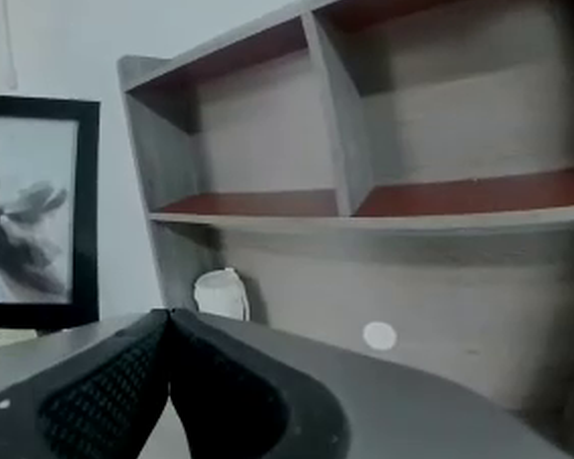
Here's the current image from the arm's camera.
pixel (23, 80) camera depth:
31.1 in
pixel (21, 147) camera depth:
5.2 in
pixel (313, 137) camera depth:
17.2 in
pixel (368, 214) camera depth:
12.7 in
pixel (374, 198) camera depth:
14.7 in
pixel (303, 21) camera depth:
10.4 in
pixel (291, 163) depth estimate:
18.4 in
